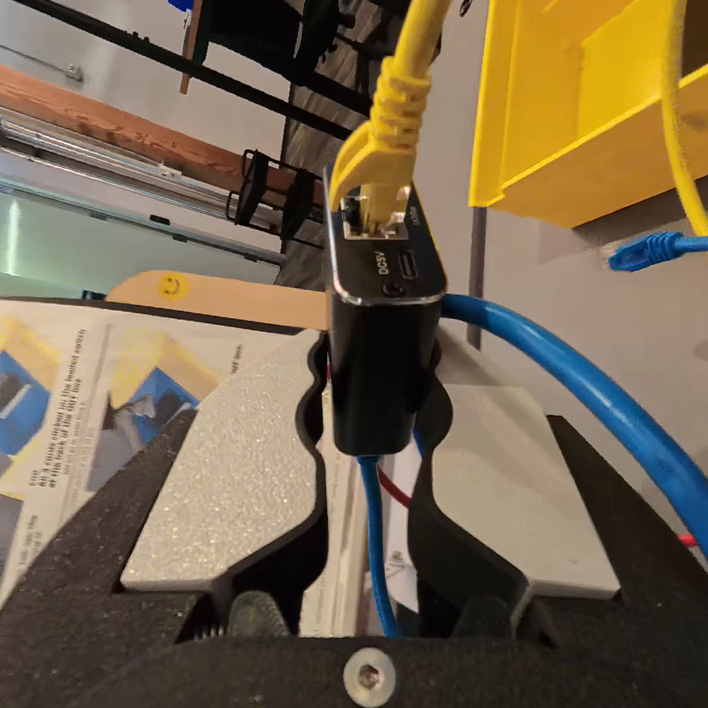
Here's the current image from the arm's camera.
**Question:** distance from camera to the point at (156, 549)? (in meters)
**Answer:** Depth: 0.067 m.

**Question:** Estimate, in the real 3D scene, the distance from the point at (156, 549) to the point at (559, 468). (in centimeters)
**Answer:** Roughly 6.8 cm in a straight line.

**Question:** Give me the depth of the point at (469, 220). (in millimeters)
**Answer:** Approximately 525 mm.

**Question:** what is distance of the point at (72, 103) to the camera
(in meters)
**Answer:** Around 2.554 m.

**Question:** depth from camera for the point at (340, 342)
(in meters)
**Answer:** Looks like 0.093 m.

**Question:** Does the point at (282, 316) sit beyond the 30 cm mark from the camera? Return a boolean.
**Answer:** True

